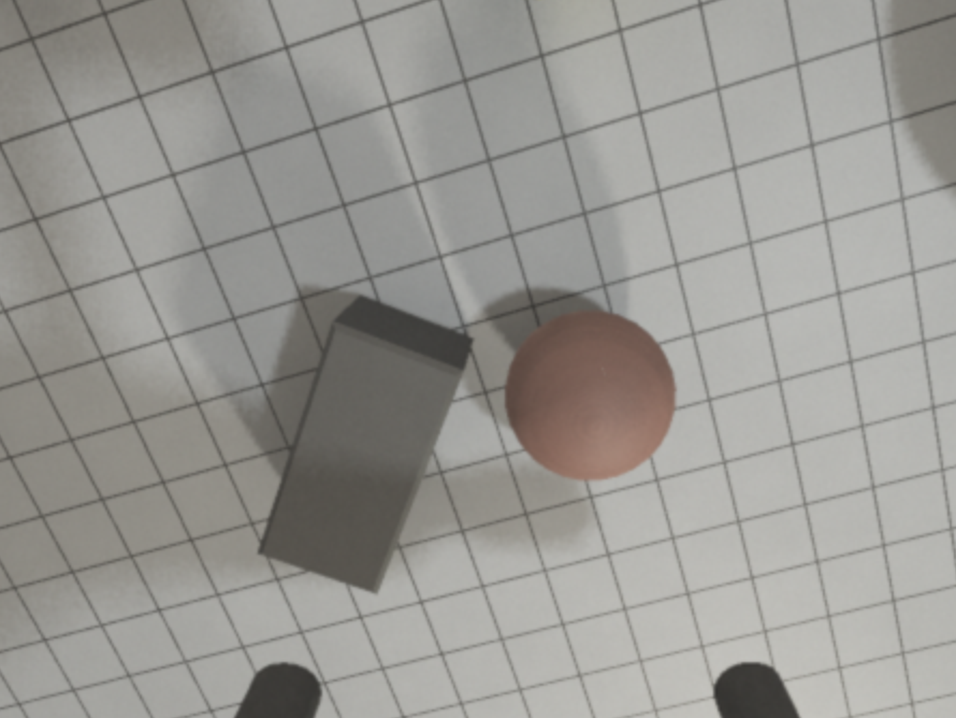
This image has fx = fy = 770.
Is the block inside 4 cm of the manipulator's finger tips?
(1) No
(2) Yes
1
Across and up/down, how far is the ball from where the TCP is pointing?
(1) 1.5 cm to the right, then 5.2 cm up
(2) 1.5 cm to the right, then 5.2 cm down
1
How far should you strafe to line up with the point at (344, 570)?
(1) 4.1 cm to the left
(2) 4.1 cm to the right
1
How far is the ball in front of your fingers, counting only the gripper's forward direction?
(1) 5.6 cm
(2) 2.6 cm
2
Moving forward 6 cm along where it's aimed, does the hand stay short of the point at (344, 570)?
(1) Yes
(2) No
2
